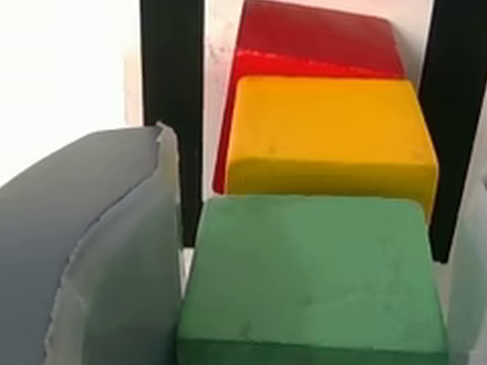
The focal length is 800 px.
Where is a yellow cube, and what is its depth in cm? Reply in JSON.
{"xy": [331, 136], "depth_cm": 15.9}
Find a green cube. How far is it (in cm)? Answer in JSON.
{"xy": [268, 347], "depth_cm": 11.3}
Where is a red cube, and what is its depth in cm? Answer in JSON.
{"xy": [287, 39], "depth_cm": 19.4}
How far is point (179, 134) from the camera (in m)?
0.240
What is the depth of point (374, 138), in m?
0.157
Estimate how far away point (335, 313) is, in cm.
11.6
